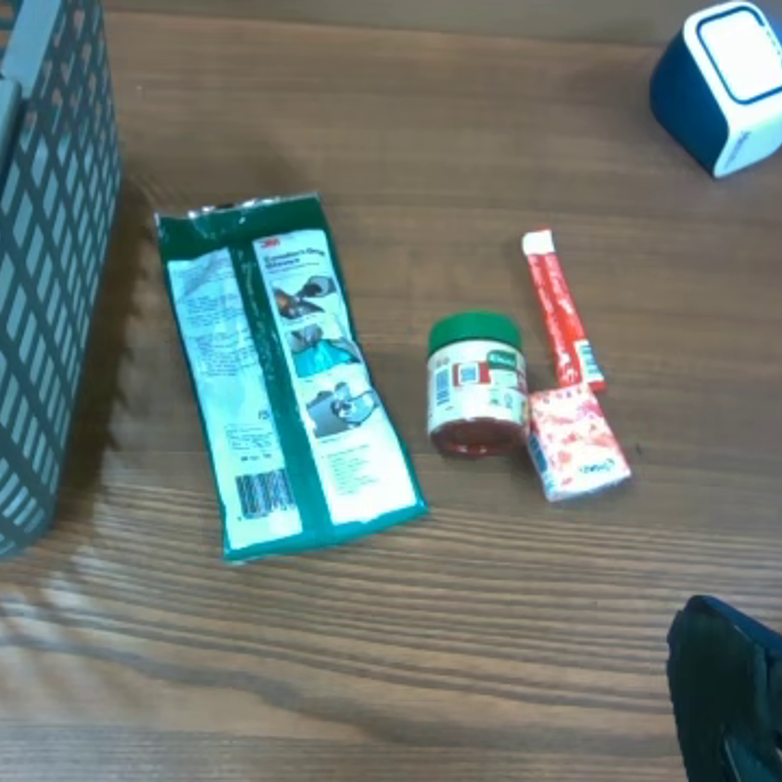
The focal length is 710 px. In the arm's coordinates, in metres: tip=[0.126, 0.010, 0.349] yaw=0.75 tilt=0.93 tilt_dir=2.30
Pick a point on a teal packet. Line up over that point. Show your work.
Teal packet: pixel (309, 455)
Spot straight below the gripper: (285, 726)
Offset right in the picture ≈ 0.015 m
Offset up in the picture ≈ 0.170 m
Picture right, in the arm's axes = (cos(yaw), sin(yaw)) = (cos(0.75), sin(0.75)) = (0.732, 0.682)
Picture up, in the arm's axes = (-sin(yaw), cos(yaw)) = (-0.682, 0.732)
Move = offset right × picture right + offset up × picture up = 0.015 × (0.732, 0.682) + 0.170 × (-0.682, 0.732) = (-0.105, 0.135) m
Target = tip + move = (0.126, 0.010) + (-0.105, 0.135) = (0.021, 0.145) m
Distance to move = √((-0.105)² + 0.135²) = 0.171 m
Lined up already (within 0.02 m)? 0.171 ≥ 0.02, so no
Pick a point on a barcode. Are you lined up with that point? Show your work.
Barcode: pixel (266, 492)
Spot straight below the gripper: (285, 726)
Offset right in the picture ≈ -0.015 m
Offset up in the picture ≈ 0.142 m
Picture right, in the arm's axes = (cos(yaw), sin(yaw)) = (cos(0.75), sin(0.75)) = (0.732, 0.682)
Picture up, in the arm's axes = (-sin(yaw), cos(yaw)) = (-0.682, 0.732)
Move = offset right × picture right + offset up × picture up = -0.015 × (0.732, 0.682) + 0.142 × (-0.682, 0.732) = (-0.108, 0.094) m
Target = tip + move = (0.126, 0.010) + (-0.108, 0.094) = (0.018, 0.104) m
Distance to move = √((-0.108)² + 0.094²) = 0.143 m
Lined up (within 0.02 m)? 0.143 ≥ 0.02, so no
